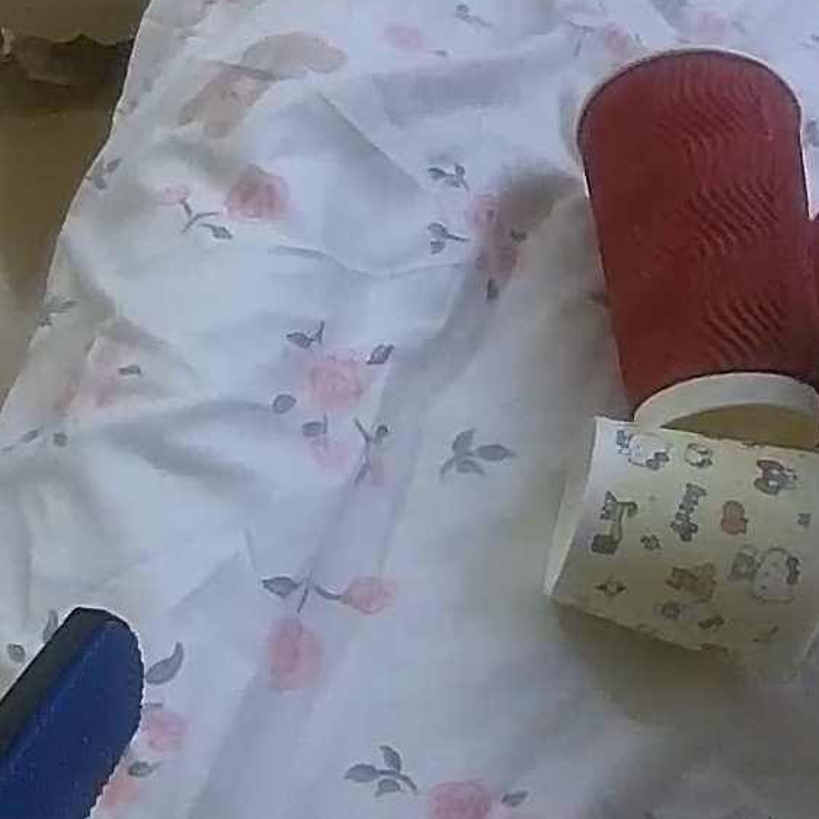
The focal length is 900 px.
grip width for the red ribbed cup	68 mm
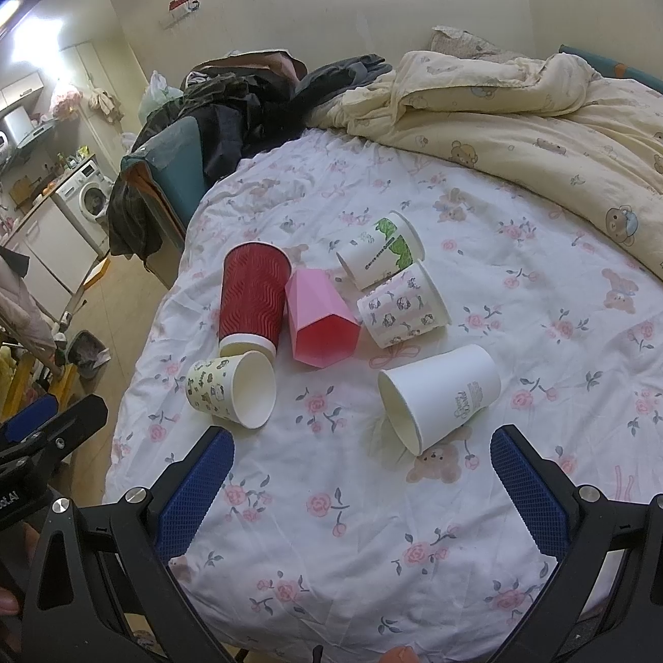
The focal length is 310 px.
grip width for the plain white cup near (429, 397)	56 mm
